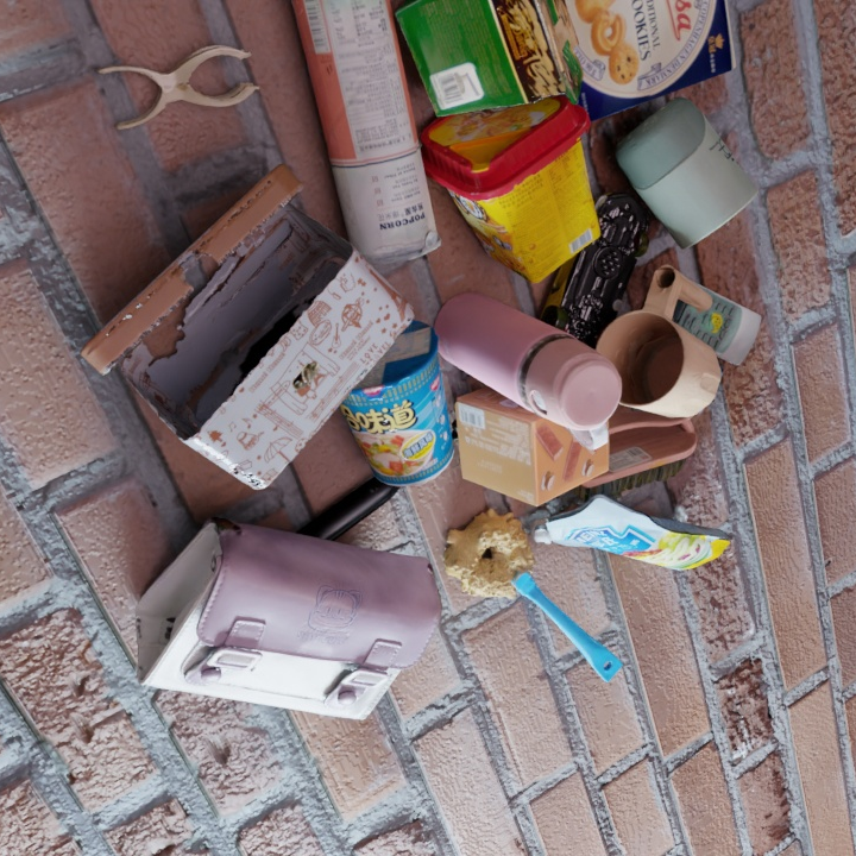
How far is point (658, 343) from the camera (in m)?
0.92
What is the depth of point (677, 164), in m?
0.90
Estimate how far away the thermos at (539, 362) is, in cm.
85.9
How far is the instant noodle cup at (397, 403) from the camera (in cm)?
87.6
